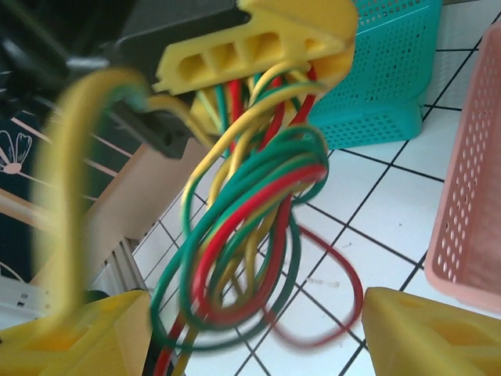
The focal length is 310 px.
If arms enter from the left and right edges of the photo and the nearer arm always does the grasp, should the right arm take the teal basket at (373, 107)?
1. no
2. yes
2. yes

After the wrist spins the camera 180 degrees about its viewing axis, where does the teal basket at (373, 107) appear, left or right?
1. left
2. right
1. left

For someone facing the lens head-on, which arm, right or left, would have to reach across their body to touch the pink basket at (463, 258)?
1. left
2. right
2. right

